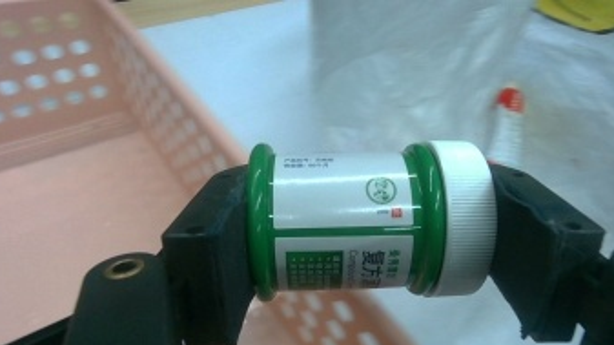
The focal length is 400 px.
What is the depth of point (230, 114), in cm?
30.8
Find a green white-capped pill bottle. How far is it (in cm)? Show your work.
Location: (370, 219)
Endpoints: (248, 221), (494, 219)
Size in the image = √((494 − 248)² + (221 − 219)²) = 246 px
Real size ≈ 5.2 cm
Distance from the camera = focal length × real size ÷ size in the image = 400 × 5.2 ÷ 246 = 8.5 cm
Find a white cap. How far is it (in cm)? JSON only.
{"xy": [467, 177], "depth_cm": 8.5}
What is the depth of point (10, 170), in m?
0.242
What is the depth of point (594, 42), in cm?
48.4
